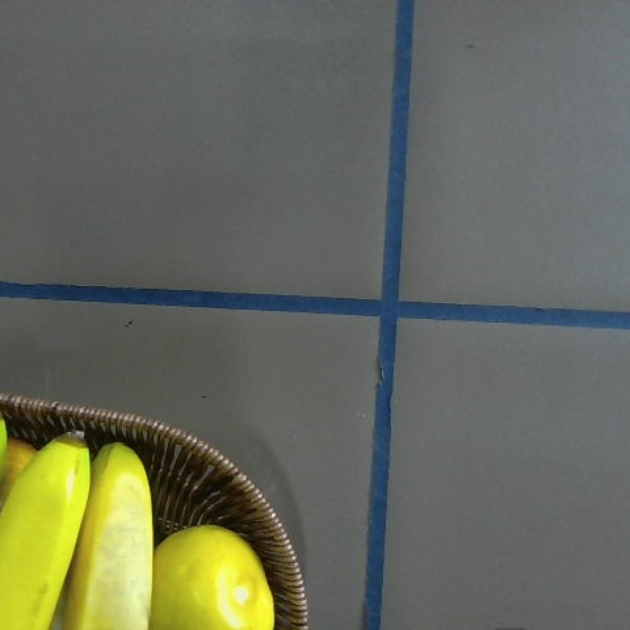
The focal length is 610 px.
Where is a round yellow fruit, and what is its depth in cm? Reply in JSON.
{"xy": [210, 583], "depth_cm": 30.4}
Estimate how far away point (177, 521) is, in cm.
36.9
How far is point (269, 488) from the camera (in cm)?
37.3
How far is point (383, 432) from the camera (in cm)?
36.9
